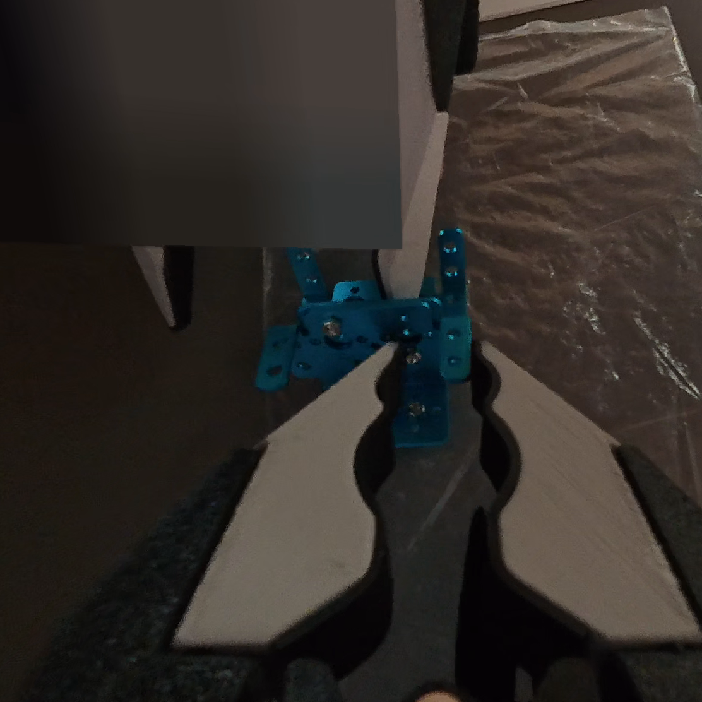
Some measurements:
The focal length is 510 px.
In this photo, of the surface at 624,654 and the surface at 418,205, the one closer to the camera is the surface at 624,654.
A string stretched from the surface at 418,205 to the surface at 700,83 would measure 151 mm.
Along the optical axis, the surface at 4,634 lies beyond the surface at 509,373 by 59 mm.
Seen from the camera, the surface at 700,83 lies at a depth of 195 mm.
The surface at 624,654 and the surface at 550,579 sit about 13 mm from each other.
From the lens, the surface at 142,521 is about 175 mm away.
